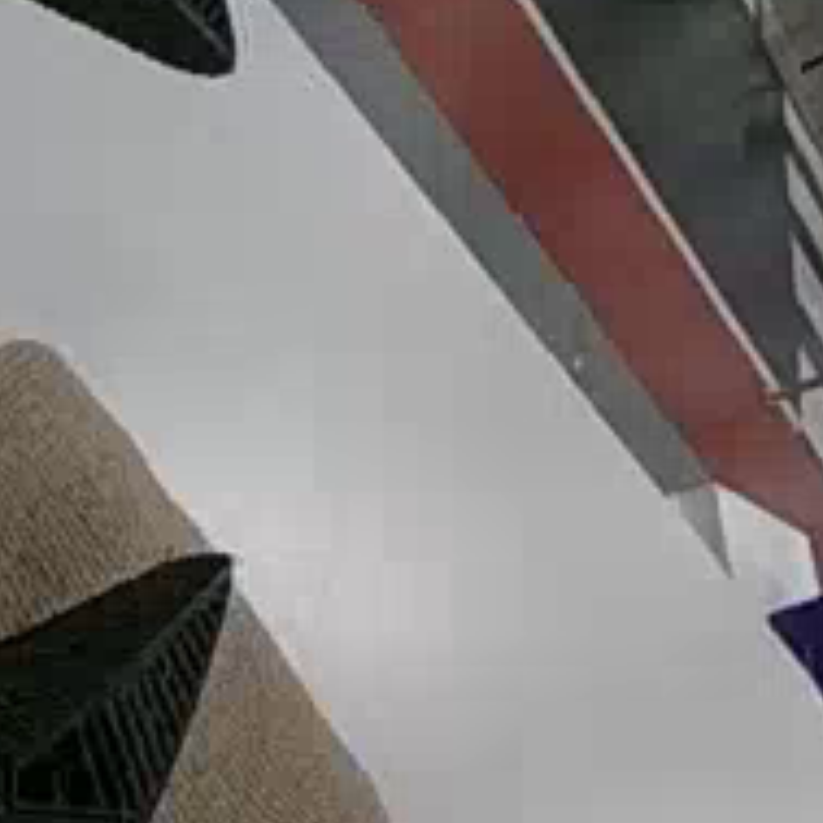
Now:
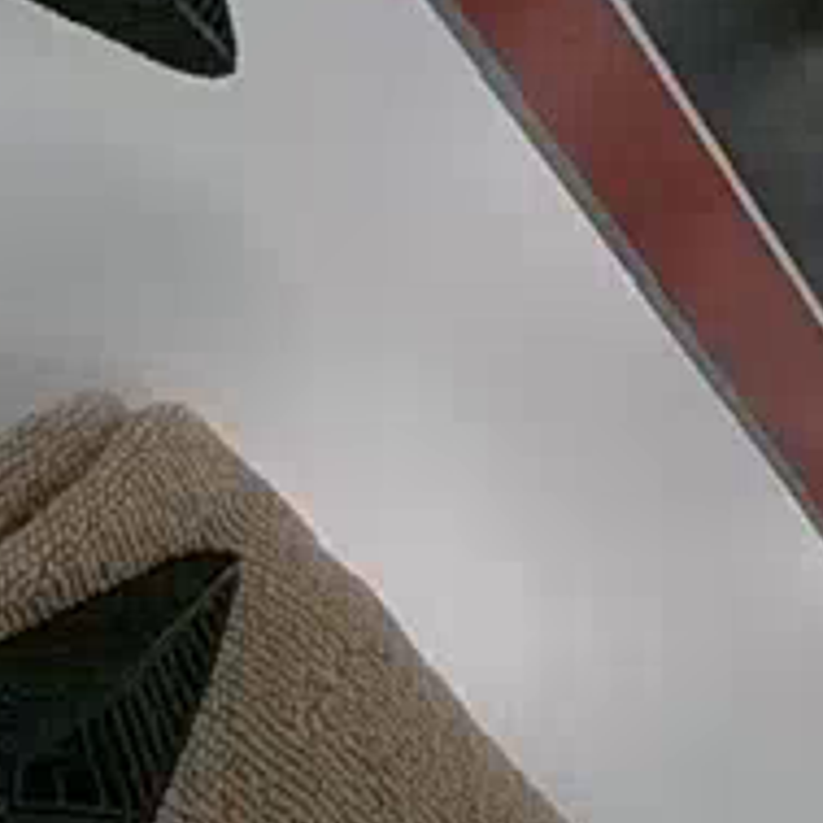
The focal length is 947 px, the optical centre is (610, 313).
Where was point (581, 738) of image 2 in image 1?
[351, 629]
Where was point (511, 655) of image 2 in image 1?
[278, 553]
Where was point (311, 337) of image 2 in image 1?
[66, 255]
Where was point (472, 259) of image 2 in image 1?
[253, 188]
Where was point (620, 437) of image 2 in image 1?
[411, 361]
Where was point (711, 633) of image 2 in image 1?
[501, 541]
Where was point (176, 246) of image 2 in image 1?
out of view
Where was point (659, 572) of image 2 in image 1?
[446, 485]
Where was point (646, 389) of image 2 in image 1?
[443, 318]
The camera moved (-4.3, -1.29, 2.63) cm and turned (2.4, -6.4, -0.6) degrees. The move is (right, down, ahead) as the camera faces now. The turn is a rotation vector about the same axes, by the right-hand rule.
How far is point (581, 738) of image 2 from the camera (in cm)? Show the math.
Same point in image 1: (351, 629)
Lens distortion: small
Corrected for the turn = (351, 629) rotated by (-2.4, 6.4, 0.6) degrees = (455, 663)
Parallax in x = 455 - 581 = -126 px
Pixels from centre = 455 - 610 = -155 px
Depth = (focal length · move right - pixels from centre · move ahead) / parallax = (947 · (-4.3) - (-155) · 2.63) / (-126) = (-4072.1 - (-407.65)) / (-126) = -3664.45 / (-126) = 29.1 cm
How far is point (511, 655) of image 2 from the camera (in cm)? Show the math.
Same point in image 1: (278, 553)
Lens distortion: small
Corrected for the turn = (278, 553) rotated by (-2.4, 6.4, 0.6) degrees = (387, 584)
Parallax in x = 387 - 511 = -124 px
Pixels from centre = 387 - 610 = -223 px
Depth = (focal length · move right - pixels from centre · move ahead) / parallax = (947 · (-4.3) - (-223) · 2.63) / (-124) = (-4072.1 - (-586.49)) / (-124) = -3485.61 / (-124) = 28.1 cm
